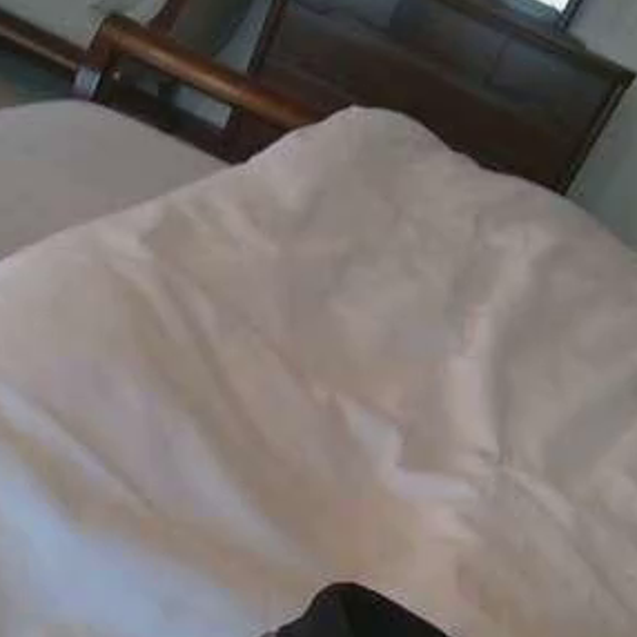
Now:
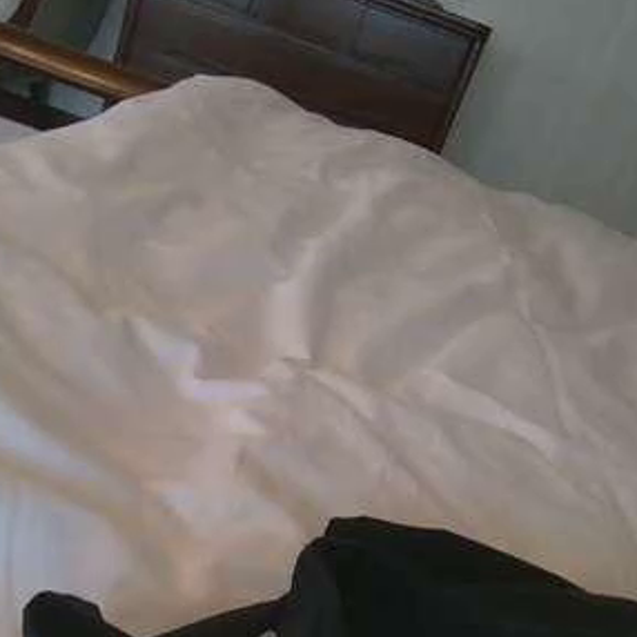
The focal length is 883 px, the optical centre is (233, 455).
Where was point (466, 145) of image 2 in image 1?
[591, 189]
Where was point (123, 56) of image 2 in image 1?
[257, 66]
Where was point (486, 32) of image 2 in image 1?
[630, 76]
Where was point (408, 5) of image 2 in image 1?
[551, 42]
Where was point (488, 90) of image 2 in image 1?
[621, 134]
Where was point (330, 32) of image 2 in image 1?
[469, 62]
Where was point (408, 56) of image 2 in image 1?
[545, 94]
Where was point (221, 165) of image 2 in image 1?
[388, 216]
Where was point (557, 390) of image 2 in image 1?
out of view
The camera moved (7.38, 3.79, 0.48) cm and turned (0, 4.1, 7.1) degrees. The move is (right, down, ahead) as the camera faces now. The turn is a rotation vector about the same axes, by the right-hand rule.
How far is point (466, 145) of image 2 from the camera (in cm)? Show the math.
Same point in image 1: (591, 189)
Lens distortion: small
Corrected for the turn = (591, 189) rotated by (0, -4.1, -7.1) degrees = (485, 158)
Parallax in x = 485 - 466 = 19 px
Pixels from centre = 485 - 233 = 252 px
Depth = (focal length × move right - pixels from centre × move ahead) / parallax = (883 × 7.38 - 252 × 0.48) / 19 = (6516.54 - 120.96) / 19 = 6395.58 / 19 = 336.6 cm
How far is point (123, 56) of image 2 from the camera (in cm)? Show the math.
Same point in image 1: (257, 66)
Lens distortion: small
Corrected for the turn = (257, 66) rotated by (0, -4.1, -7.1) degrees = (146, 69)
Parallax in x = 146 - 123 = 23 px
Pixels from centre = 146 - 233 = -87 px
Depth = (focal length × move right - pixels from centre × move ahead) / parallax = (883 × 7.38 - (-87) × 0.48) / 23 = (6516.54 - (-41.76)) / 23 = 6558.3 / 23 = 285.1 cm
